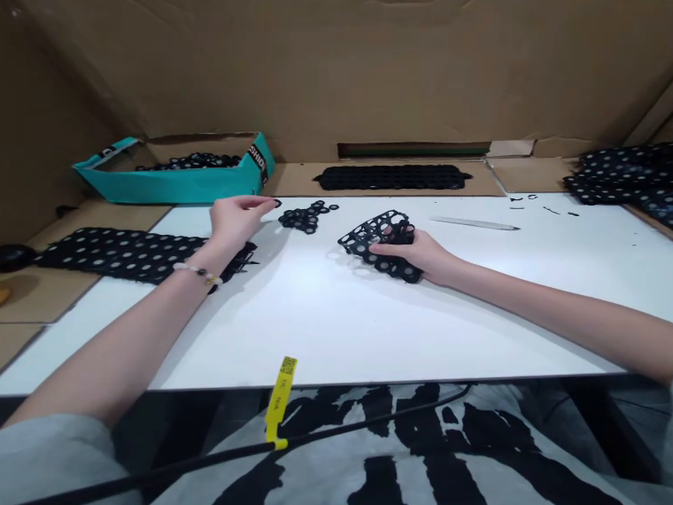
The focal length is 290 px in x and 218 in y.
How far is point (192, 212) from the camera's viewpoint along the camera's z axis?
57.1 cm

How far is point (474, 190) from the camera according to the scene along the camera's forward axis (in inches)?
21.35

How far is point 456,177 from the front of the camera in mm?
561

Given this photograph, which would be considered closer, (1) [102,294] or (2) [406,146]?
(1) [102,294]

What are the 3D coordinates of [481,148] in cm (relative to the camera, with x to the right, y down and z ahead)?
(35.5, -34.0, 63.1)

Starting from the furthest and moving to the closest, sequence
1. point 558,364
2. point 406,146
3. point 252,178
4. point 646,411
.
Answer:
point 406,146, point 252,178, point 646,411, point 558,364

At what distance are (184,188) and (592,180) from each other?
2.561ft

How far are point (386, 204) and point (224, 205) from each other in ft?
0.911

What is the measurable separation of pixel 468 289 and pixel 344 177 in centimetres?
40.5

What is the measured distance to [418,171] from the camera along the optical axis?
22.94 inches

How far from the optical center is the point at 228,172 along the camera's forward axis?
1.656ft

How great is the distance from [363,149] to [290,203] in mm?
270

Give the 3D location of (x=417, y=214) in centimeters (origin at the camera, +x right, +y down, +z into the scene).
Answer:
(14.8, -9.2, 49.4)

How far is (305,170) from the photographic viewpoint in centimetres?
64.1

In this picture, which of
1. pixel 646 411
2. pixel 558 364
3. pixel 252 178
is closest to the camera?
pixel 558 364

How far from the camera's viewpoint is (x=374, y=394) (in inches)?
12.40

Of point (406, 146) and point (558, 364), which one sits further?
point (406, 146)

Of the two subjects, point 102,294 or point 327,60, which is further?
point 327,60

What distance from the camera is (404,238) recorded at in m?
0.377

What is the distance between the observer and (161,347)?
0.336 m

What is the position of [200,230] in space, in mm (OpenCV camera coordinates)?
(-226, -53, 518)

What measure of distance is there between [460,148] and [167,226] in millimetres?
658

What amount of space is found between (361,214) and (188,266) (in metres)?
0.290
